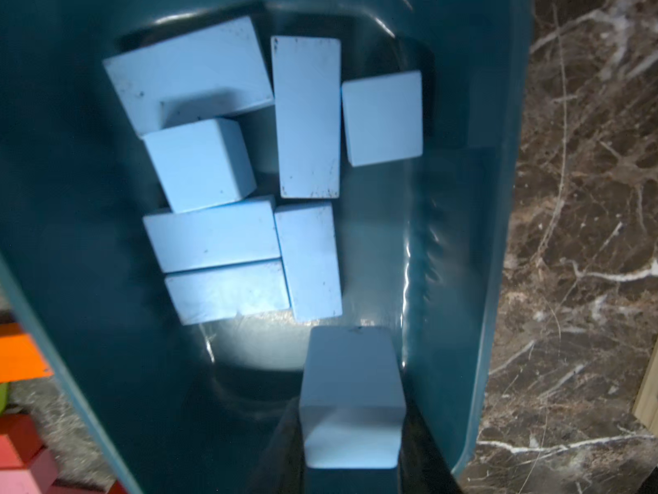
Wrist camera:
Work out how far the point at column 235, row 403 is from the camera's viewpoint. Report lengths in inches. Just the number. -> 7.6
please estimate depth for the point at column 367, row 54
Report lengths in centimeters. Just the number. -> 12.6
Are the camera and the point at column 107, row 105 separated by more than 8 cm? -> Yes.
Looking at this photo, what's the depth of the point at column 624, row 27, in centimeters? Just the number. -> 12.7
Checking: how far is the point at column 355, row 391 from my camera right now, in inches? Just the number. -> 3.1
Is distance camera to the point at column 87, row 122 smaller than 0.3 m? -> Yes.
